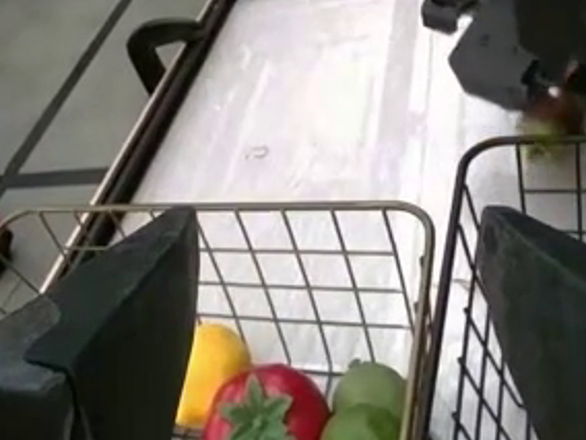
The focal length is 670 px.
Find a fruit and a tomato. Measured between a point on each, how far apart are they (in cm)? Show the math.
Fruit: at (217, 358), depth ≈ 39.6 cm
Tomato: at (267, 418), depth ≈ 33.5 cm
Offset across the image ≈ 3.2 cm
Depth offset = 39.6 − 33.5 = 6.1 cm
Total distance = √(offset across the image² + depth offset²) = √(3.2² + 6.1²) = 6.9 cm
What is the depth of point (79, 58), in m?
2.798
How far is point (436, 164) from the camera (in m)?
0.525
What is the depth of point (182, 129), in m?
0.671
